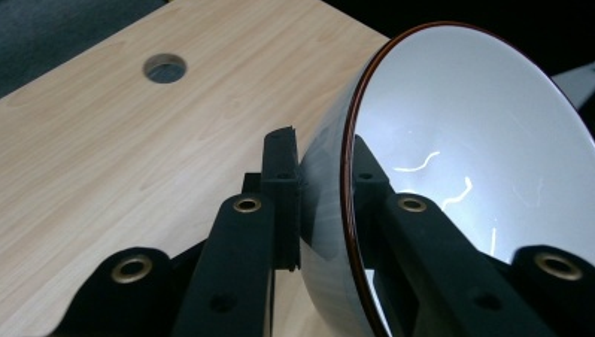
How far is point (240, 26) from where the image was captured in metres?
0.434

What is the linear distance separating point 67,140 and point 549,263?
377 millimetres

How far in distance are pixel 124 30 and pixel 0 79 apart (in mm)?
1166

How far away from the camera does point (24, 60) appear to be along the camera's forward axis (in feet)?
3.999

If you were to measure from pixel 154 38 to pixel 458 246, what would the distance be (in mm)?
437

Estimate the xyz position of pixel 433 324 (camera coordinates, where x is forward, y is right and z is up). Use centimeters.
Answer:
(5.5, 2.3, -2.6)

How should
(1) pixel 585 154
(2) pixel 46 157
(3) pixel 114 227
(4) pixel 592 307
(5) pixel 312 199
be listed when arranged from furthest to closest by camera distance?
(2) pixel 46 157
(3) pixel 114 227
(1) pixel 585 154
(5) pixel 312 199
(4) pixel 592 307

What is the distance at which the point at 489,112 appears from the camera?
0.164 m

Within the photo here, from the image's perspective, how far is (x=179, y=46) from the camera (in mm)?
400

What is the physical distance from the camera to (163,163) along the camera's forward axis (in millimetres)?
317

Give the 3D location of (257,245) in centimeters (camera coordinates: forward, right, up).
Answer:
(6.5, -0.8, -1.5)

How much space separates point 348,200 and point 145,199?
0.266 m

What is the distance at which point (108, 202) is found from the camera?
29.0cm

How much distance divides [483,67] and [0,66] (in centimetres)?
162.7

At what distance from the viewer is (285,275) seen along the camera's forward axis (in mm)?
282

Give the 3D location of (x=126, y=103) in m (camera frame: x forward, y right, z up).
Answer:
(0.346, -0.186, 0.071)

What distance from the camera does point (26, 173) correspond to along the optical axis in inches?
11.52

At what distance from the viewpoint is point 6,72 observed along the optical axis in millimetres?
1180

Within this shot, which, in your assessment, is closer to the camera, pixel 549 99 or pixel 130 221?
pixel 549 99

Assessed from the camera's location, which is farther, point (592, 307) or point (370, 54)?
point (370, 54)

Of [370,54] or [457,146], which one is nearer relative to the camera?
[457,146]

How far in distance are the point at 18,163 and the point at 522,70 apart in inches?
15.59

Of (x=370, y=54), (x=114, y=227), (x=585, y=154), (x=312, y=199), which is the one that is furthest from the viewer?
(x=370, y=54)
